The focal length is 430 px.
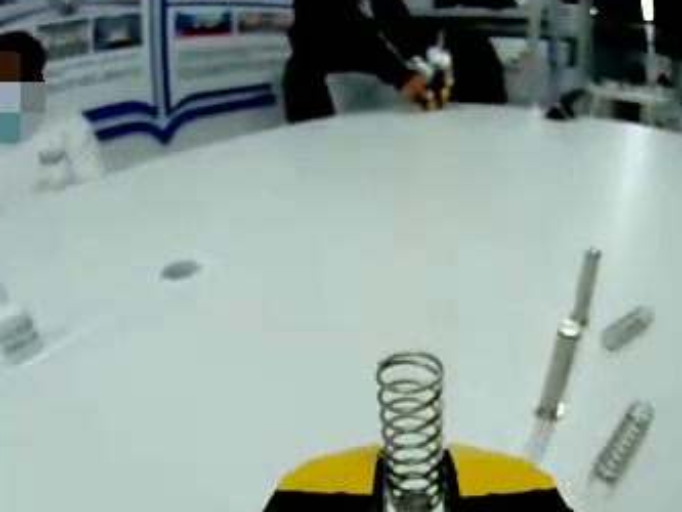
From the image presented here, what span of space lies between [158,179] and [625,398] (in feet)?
2.505

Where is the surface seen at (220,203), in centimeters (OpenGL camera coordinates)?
(-16.7, 7.0, -57.8)

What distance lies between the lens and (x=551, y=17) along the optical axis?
94.05 inches

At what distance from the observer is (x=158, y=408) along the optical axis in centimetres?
23.4

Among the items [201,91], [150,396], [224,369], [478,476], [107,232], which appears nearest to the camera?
[478,476]

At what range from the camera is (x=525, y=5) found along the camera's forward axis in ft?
6.413

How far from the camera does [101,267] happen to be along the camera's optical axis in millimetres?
415

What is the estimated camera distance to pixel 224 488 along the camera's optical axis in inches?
7.21

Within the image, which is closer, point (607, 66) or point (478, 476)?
point (478, 476)

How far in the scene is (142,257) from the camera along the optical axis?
0.433 m

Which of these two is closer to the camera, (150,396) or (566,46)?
(150,396)

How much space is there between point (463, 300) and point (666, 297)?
0.181 metres

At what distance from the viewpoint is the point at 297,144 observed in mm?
951

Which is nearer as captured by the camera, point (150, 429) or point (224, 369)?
point (150, 429)

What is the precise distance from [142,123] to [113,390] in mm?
2049

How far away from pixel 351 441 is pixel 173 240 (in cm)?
34.3

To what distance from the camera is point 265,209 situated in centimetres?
54.3

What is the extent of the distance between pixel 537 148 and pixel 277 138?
24.13 inches

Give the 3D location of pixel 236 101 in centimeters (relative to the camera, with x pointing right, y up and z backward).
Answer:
(-62.4, 88.3, -236.6)

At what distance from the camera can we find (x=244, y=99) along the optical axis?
7.885 ft

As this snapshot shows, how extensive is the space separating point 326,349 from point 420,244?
0.179m

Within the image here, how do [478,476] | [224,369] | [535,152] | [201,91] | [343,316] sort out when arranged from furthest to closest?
[201,91], [535,152], [343,316], [224,369], [478,476]

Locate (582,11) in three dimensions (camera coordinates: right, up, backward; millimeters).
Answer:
(1875, 1986, -2692)
